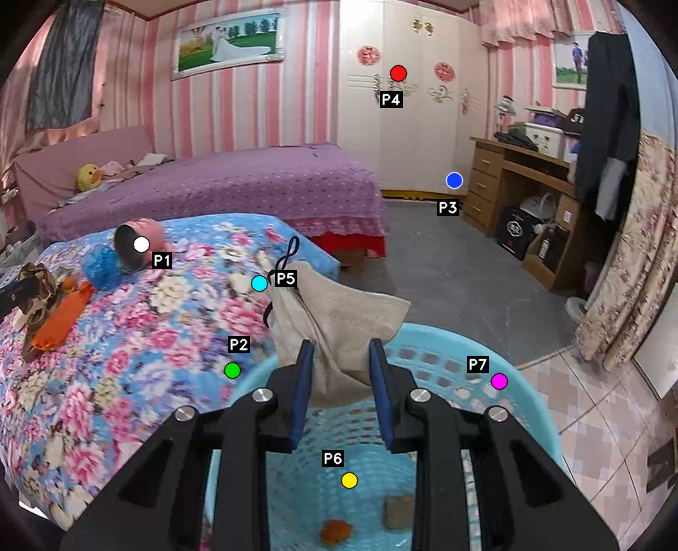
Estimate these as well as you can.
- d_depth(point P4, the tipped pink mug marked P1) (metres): 1.50
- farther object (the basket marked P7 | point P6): point P6
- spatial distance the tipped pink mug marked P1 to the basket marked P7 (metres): 0.47
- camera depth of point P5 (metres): 0.32
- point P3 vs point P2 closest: point P2
